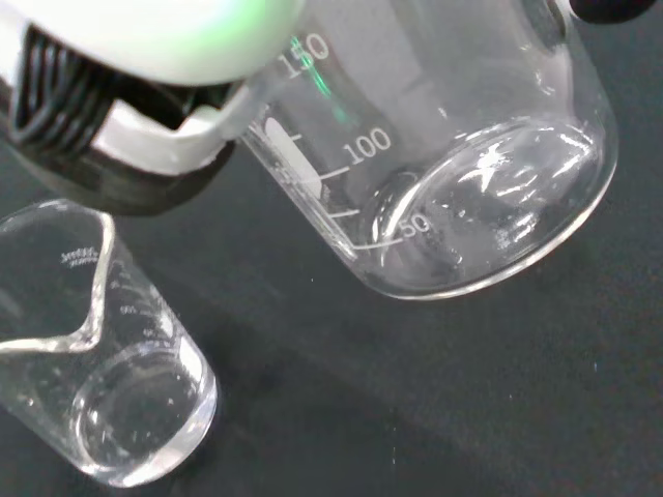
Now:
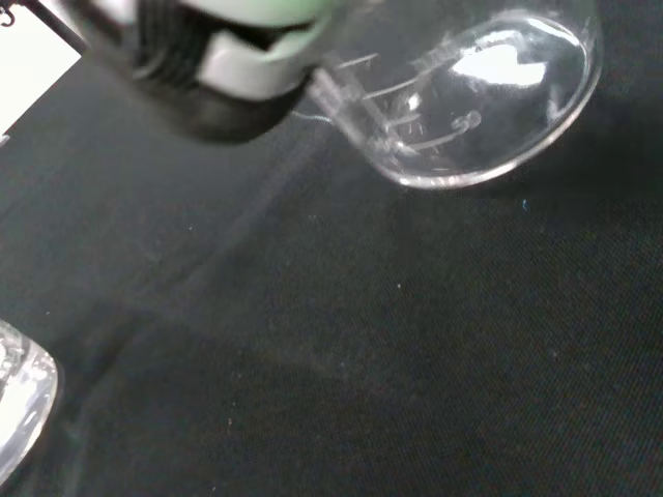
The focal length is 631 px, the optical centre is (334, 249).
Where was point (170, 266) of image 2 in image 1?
[305, 305]
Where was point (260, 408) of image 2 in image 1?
[419, 450]
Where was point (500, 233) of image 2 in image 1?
[591, 376]
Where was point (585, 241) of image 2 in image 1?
[646, 401]
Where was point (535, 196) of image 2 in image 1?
[613, 357]
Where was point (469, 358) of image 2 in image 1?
[574, 456]
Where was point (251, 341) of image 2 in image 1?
[400, 396]
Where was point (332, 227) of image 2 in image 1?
[456, 324]
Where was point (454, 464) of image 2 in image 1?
out of view
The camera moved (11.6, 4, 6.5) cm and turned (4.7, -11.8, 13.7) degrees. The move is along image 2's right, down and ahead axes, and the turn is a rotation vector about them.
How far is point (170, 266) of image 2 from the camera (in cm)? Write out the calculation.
Same point in image 1: (305, 305)
Lens distortion: small
Without the rotation = (305, 305) rotated by (-4.7, 11.8, -13.7) degrees = (456, 348)
Shift in x = 456 − 170 = 286 px
Pixels from centre = 456 − 334 = 122 px
Depth = (focal length × move right − pixels from centre × move ahead) ÷ shift = (631 × 11.6 − 122 × 6.5) ÷ 286 = (7319.6 − 793) ÷ 286 = 6526.6 ÷ 286 = 22.8 cm
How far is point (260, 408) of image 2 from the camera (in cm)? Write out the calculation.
Same point in image 1: (419, 450)
Lens distortion: small
Without the rotation = (419, 450) rotated by (-4.7, 11.8, -13.7) degrees = (618, 478)
Shift in x = 618 − 260 = 358 px
Pixels from centre = 618 − 334 = 284 px
Depth = (focal length × move right − pixels from centre × move ahead) ÷ shift = (631 × 11.6 − 284 × 6.5) ÷ 358 = (7319.6 − 1846) ÷ 358 = 5473.6 ÷ 358 = 15.3 cm
